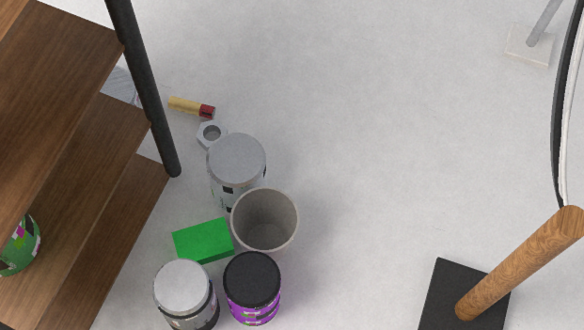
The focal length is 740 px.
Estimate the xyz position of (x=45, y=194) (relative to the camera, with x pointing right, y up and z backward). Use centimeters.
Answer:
(-26.9, -3.2, -81.6)

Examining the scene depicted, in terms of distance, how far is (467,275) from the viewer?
0.956 metres

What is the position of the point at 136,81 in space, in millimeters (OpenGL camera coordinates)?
(-159, 86, -762)

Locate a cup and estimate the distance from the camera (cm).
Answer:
(265, 221), 98.2 cm

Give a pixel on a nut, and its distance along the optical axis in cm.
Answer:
(207, 129), 103.0 cm

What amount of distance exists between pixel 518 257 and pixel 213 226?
41.5 cm

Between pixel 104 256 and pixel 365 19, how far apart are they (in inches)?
20.24

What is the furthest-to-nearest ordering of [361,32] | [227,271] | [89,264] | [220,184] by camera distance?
[361,32]
[89,264]
[220,184]
[227,271]

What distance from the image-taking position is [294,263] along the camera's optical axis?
0.973 meters

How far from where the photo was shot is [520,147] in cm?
104.4

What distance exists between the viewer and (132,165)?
1012 mm

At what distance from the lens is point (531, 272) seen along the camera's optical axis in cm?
69.8

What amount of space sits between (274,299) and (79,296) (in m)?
0.266

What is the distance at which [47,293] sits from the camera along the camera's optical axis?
0.775 metres

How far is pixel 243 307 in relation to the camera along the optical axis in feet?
2.743

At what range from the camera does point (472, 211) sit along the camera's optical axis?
3.299 feet

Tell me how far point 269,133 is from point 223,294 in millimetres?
236

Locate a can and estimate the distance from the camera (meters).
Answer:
(235, 167), 0.903 meters

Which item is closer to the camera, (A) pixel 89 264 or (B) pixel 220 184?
(B) pixel 220 184
